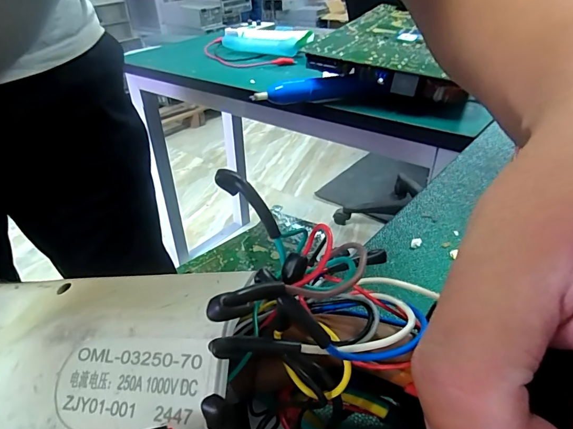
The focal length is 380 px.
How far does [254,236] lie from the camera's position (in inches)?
44.68

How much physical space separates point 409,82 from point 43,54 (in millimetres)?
395

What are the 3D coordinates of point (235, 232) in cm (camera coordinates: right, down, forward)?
(-17.8, 6.3, 126.7)

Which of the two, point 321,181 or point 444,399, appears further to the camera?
point 321,181

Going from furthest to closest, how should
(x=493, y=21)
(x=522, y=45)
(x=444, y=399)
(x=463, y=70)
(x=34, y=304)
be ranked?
(x=463, y=70) → (x=493, y=21) → (x=522, y=45) → (x=34, y=304) → (x=444, y=399)

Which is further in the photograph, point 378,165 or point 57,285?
point 378,165

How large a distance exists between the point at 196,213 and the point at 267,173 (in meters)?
0.47

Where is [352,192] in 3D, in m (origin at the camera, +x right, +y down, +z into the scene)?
(0.288, -0.096, 1.774)

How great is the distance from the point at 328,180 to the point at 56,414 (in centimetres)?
188.9

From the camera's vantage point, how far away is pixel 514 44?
165mm

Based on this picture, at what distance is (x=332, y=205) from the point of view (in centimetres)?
170.3

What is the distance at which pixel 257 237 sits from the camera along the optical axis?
113.3 cm

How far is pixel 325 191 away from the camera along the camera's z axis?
1852 mm

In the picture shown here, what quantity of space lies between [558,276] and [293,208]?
1.69 metres

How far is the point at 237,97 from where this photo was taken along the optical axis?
22.28 inches

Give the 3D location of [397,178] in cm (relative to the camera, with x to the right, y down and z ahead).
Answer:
(50.7, -16.5, 184.2)

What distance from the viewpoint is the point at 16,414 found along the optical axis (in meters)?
0.10

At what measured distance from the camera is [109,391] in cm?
9.6

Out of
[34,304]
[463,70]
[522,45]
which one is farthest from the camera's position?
[463,70]

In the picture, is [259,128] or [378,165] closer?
[378,165]

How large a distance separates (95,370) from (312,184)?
6.084 ft

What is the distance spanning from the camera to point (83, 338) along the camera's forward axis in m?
0.10

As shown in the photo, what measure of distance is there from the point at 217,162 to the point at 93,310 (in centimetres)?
212.0
